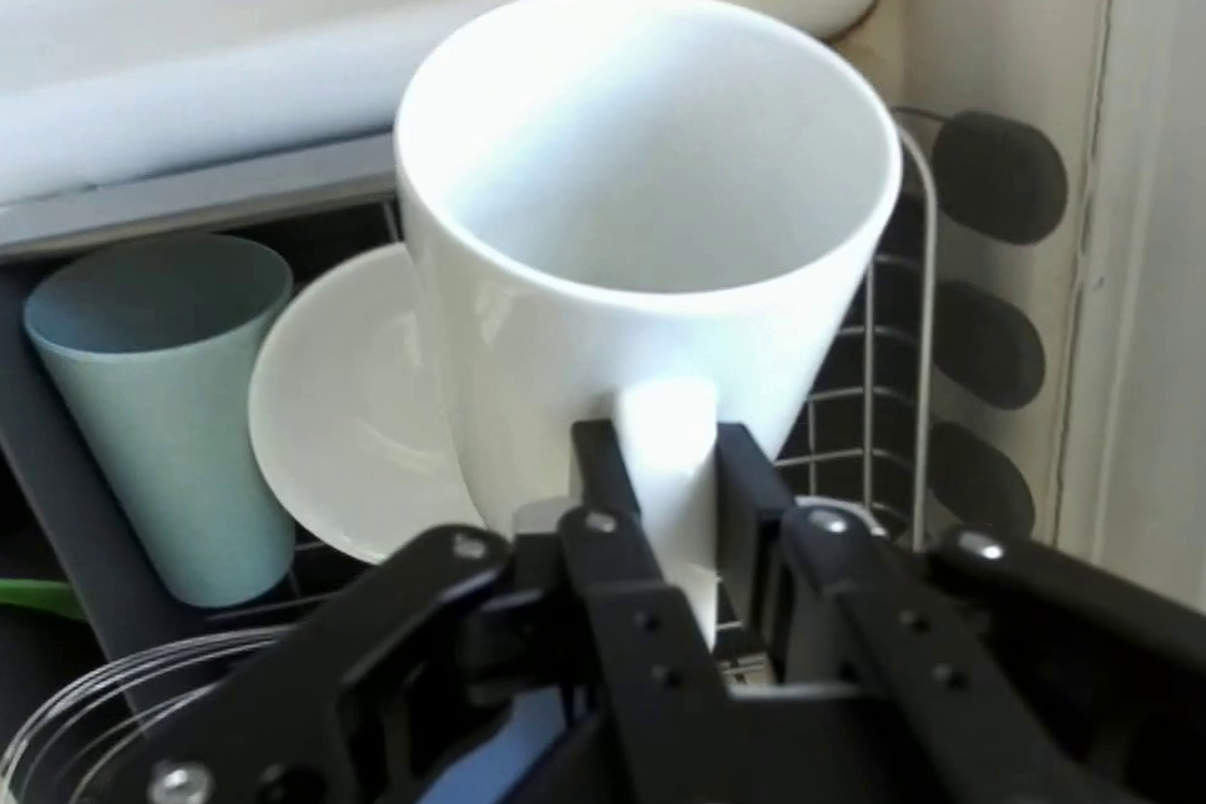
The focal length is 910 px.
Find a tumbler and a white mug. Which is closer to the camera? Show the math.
Tumbler: at (176, 424), depth: about 30.6 cm
White mug: at (544, 350), depth: about 15.8 cm
Depths: 15.8 < 30.6
Closer: white mug
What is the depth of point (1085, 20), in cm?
31.0
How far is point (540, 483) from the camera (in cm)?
18.6
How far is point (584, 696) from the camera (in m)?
0.105
